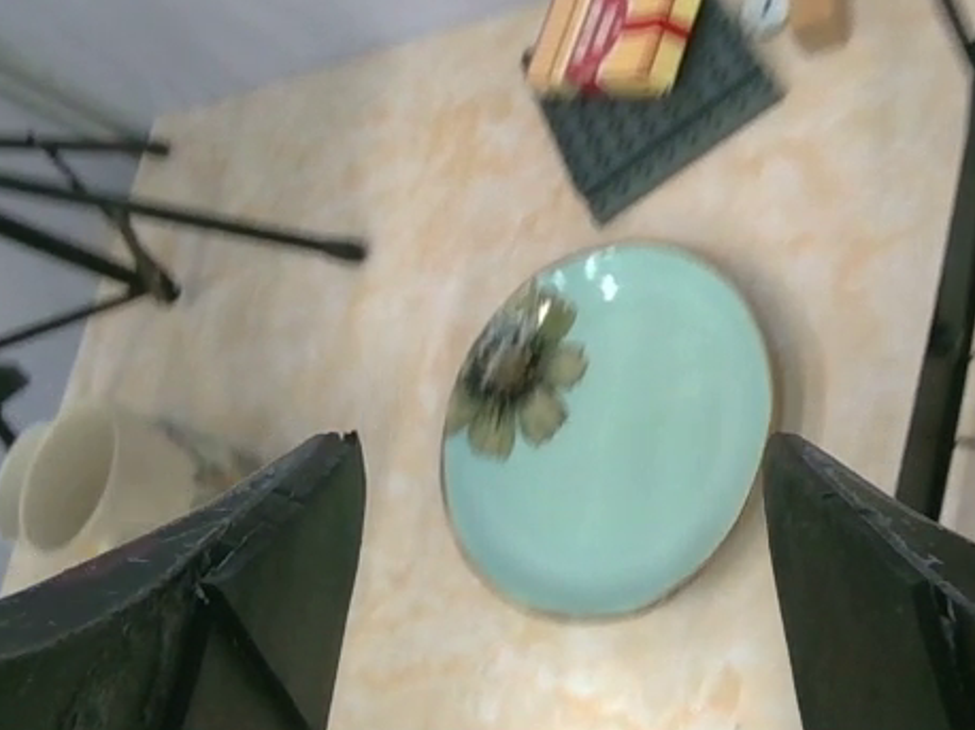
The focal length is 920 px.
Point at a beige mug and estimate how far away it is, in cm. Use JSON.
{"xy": [113, 473], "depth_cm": 49.5}
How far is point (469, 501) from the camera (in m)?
0.507
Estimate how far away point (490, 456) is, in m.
0.517
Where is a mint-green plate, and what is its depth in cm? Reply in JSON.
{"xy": [590, 520], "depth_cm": 47.8}
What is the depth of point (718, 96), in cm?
51.0
